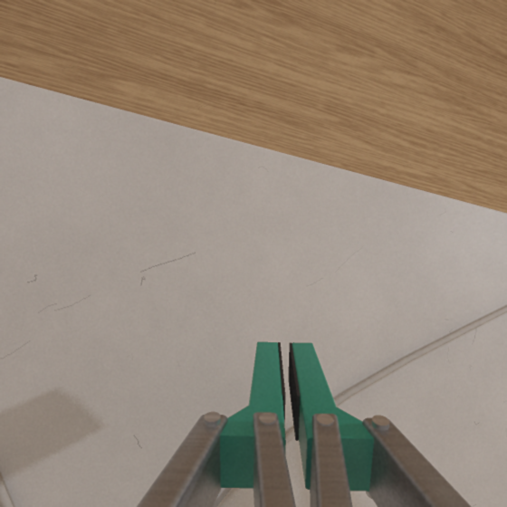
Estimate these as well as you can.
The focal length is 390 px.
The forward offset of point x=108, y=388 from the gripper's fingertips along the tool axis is 1.1 centimetres.
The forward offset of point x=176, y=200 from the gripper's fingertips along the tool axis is 5.5 centimetres.
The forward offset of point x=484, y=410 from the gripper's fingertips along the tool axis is 7.4 centimetres.
